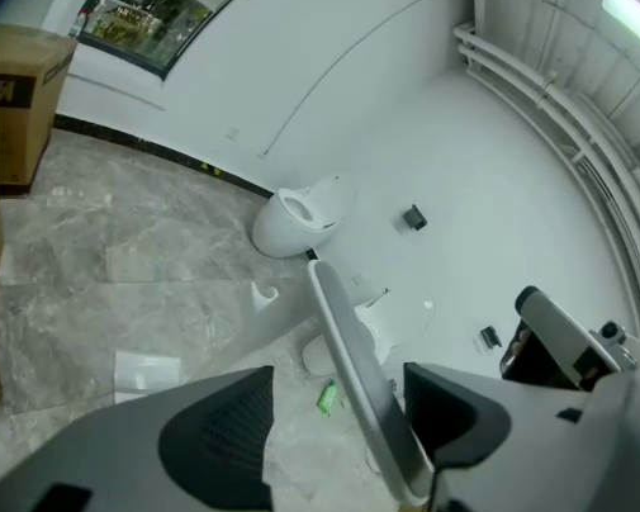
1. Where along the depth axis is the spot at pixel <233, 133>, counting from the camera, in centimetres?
approx. 128.4 cm
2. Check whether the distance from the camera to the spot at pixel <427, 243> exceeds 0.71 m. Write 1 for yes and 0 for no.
1
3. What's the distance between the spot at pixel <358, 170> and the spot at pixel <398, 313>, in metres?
approx. 1.359 m
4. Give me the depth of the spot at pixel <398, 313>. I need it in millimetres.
approx. 1148 mm
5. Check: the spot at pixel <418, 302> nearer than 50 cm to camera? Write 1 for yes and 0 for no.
0
